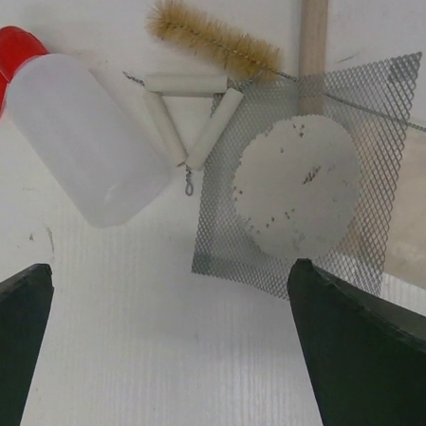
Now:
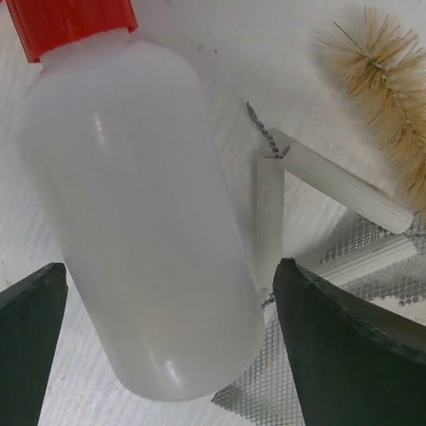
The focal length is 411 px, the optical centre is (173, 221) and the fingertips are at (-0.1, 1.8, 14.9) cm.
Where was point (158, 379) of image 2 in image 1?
[102, 205]
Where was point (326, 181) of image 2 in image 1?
[175, 85]
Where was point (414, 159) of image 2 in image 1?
[218, 52]
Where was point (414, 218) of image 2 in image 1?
[228, 76]
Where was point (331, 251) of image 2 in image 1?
[206, 125]
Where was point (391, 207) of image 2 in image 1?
[212, 79]
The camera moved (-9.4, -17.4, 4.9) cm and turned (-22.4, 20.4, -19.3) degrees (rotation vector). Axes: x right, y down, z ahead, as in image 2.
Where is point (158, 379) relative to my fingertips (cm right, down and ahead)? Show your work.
Same point in image 1: (102, 205)
Lens distortion: small
With the camera's turn undone = (102, 205) rotated by (22.4, -20.4, 19.3) degrees = (-40, -41)
Shift in y = -41 - 379 = -420 px
Pixels from centre = -41 - 221 = -262 px
Depth = (focal length × move down - pixels from centre × move ahead) / shift = (411 × (-17.4) - (-262) × 4.9) / (-420) = (-7151.4 - (-1283.8)) / (-420) = -5867.6 / (-420) = 14.0 cm
Right of the camera = (x - centre x) × depth / focal length = (158 - 173) × 14.0 / 411 = -0.5 cm
Down from the camera = (y - centre y) × depth / focal length = (379 - 221) × 14.0 / 411 = 5.4 cm
Offset = (right, down, depth) - fingertips = (-0.5, 5.4, 14.0) - (-0.1, 1.8, 14.9) = (-0.4, 3.6, -0.9) cm
Is that point where the fingertips would close? maybe
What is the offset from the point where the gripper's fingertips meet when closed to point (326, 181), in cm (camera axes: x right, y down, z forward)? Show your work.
Same point in image 1: (175, 85)
Lens distortion: small
With the camera's turn undone = (175, 85) rotated by (22.4, -20.4, 19.3) degrees = (99, -161)
Shift in y = -161 - 181 = -342 px
Pixels from centre = -161 - 221 = -382 px
Depth = (focal length × move down - pixels from centre × move ahead) / shift = (411 × (-17.4) - (-382) × 4.9) / (-342) = (-7151.4 - (-1871.8)) / (-342) = -5279.6 / (-342) = 15.4 cm
Right of the camera = (x - centre x) × depth / focal length = (326 - 173) × 15.4 / 411 = 5.7 cm
Down from the camera = (y - centre y) × depth / focal length = (181 - 221) × 15.4 / 411 = -1.5 cm
Offset = (right, down, depth) - fingertips = (5.7, -1.5, 15.4) - (-0.1, 1.8, 14.9) = (5.8, -3.3, 0.5) cm
Is that point where the fingertips would close? no
